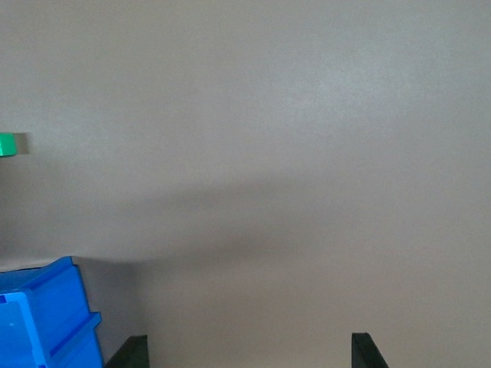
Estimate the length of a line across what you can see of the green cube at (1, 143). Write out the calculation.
True size ≈ 3.6 cm
Opposite edges: (1, 134), (1, 156)
Size in pixels = 156 - 134 = 22 px
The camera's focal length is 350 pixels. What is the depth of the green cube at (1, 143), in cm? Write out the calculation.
Depth = focal length · true size / size in pixels = 350 · 3.6 / 22 = 57.3 cm
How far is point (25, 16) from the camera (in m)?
0.53
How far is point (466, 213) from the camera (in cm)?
56.4
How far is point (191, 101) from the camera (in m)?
0.55
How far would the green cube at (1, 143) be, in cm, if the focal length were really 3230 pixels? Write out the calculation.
Depth = focal length · true size / size in pixels = 3230 · 3.6 / 22 = 528.5 cm
